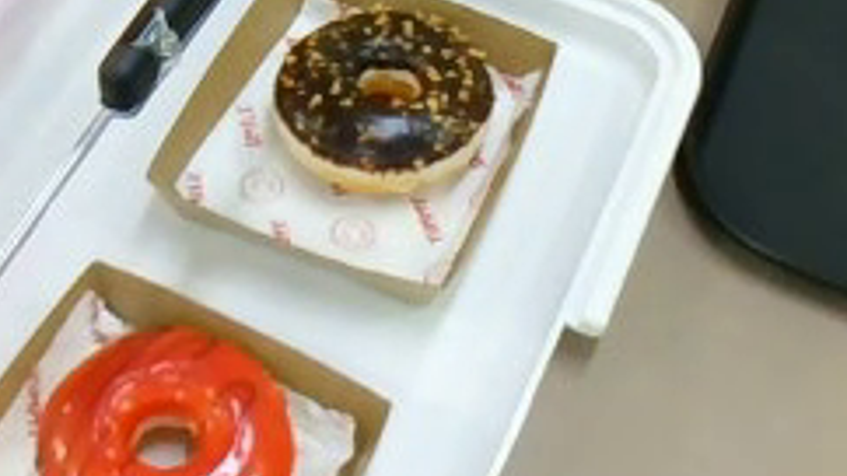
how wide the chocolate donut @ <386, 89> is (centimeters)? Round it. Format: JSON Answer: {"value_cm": 9}
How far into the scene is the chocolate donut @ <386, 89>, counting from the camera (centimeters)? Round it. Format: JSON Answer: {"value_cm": 53}
